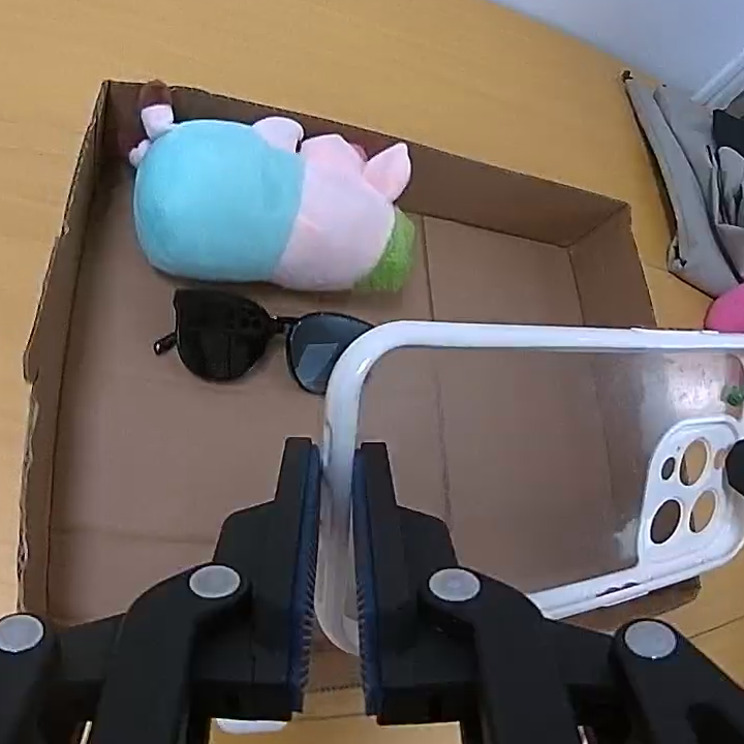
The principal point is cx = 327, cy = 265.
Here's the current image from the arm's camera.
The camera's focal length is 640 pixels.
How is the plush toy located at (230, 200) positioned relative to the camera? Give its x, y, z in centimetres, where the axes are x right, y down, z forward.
-5.7, -4.6, 35.3
